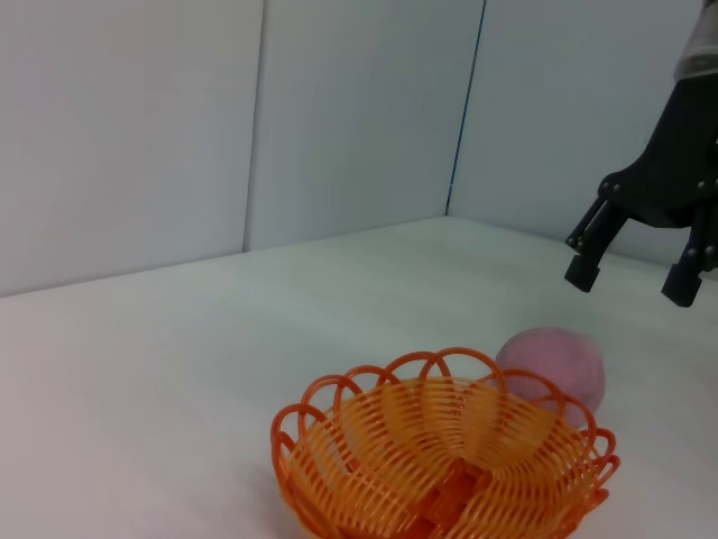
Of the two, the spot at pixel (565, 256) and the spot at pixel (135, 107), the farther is the spot at pixel (565, 256).
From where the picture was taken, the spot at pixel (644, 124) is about 81 cm away.
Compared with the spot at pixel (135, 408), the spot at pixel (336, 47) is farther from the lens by 32 cm.
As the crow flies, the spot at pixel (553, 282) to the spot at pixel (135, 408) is 47 cm.
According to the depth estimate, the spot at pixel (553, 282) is 70 cm from the camera.
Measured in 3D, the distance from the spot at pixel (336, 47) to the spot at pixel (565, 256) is 37 cm.
